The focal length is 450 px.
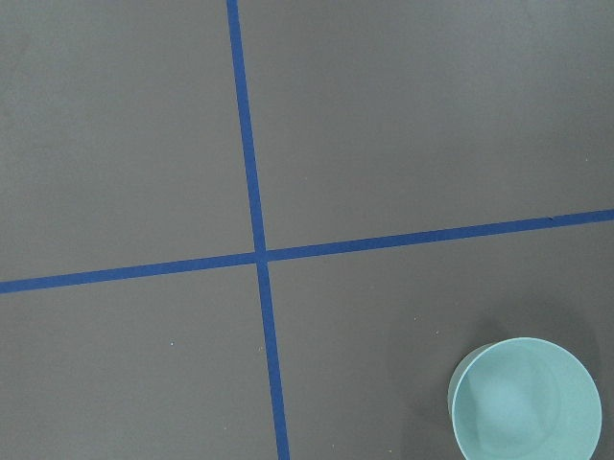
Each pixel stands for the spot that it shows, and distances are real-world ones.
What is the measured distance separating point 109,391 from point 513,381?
0.358m

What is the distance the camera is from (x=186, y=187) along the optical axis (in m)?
0.405

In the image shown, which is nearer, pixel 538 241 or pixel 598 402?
pixel 598 402

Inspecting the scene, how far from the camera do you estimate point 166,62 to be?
41.3 cm

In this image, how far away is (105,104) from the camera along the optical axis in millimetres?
409

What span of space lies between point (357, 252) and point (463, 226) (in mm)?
101

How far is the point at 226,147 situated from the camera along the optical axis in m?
0.409

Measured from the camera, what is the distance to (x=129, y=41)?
1.357 feet

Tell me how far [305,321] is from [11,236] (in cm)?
27.5

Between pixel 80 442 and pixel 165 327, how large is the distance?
12.3cm

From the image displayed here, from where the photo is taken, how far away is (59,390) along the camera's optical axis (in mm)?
390

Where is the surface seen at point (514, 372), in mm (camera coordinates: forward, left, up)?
(398, -186, -126)

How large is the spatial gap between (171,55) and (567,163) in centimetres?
38.3

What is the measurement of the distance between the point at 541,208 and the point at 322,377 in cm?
25.3

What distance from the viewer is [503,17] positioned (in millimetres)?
424

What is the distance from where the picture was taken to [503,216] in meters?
0.410

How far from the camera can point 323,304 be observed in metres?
0.400

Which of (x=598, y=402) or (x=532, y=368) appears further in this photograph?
(x=532, y=368)

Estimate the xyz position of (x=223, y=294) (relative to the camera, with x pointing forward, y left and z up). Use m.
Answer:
(0.399, 0.075, -0.056)

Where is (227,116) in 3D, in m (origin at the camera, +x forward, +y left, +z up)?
(0.411, 0.073, 0.107)
